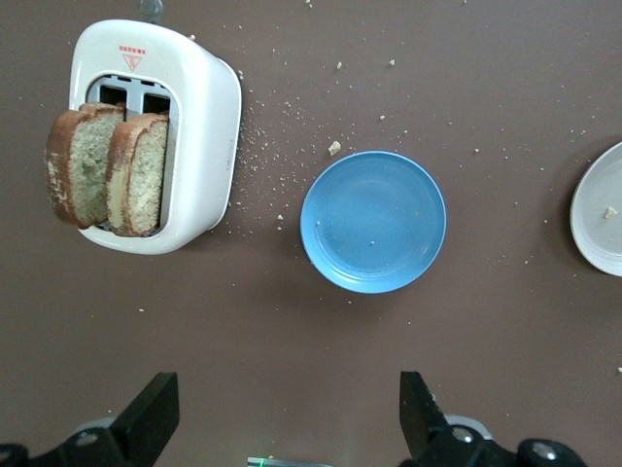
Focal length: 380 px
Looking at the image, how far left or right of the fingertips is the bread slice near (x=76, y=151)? 0.182 meters left
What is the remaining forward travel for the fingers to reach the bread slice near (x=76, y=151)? 0.147 meters
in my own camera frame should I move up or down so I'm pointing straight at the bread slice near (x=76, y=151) Up
